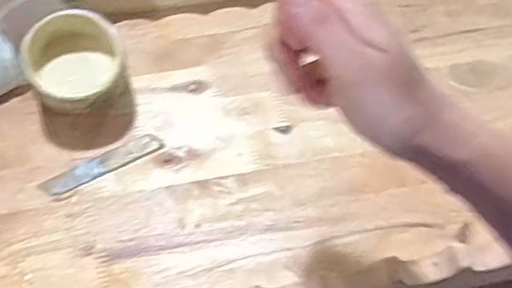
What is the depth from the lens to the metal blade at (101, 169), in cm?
49.1
